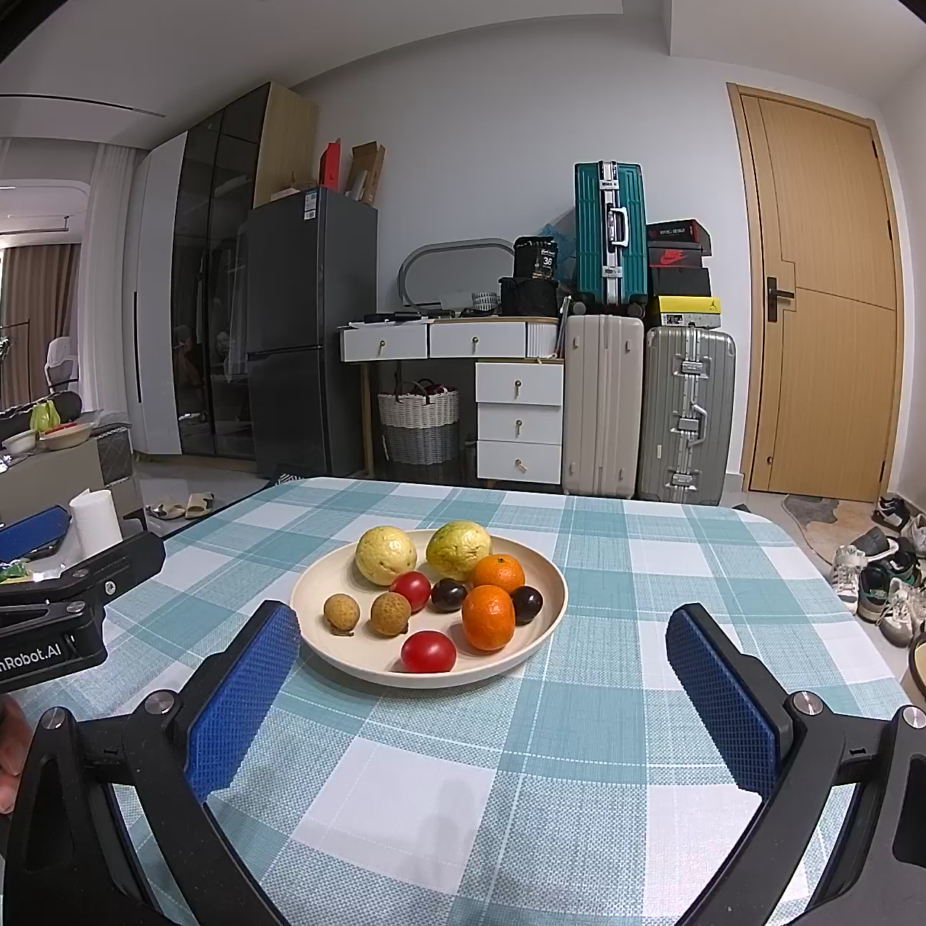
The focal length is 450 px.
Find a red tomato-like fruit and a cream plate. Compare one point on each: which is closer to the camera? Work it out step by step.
Red tomato-like fruit: pixel (427, 652), depth: about 23.8 cm
Cream plate: pixel (367, 655), depth: about 26.6 cm
Compare the depths: 23.8 < 26.6
Closer: red tomato-like fruit
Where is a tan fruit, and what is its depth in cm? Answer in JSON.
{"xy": [391, 609], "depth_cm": 27.8}
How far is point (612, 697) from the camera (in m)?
0.232
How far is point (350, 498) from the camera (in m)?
0.569
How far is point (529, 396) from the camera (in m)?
1.711
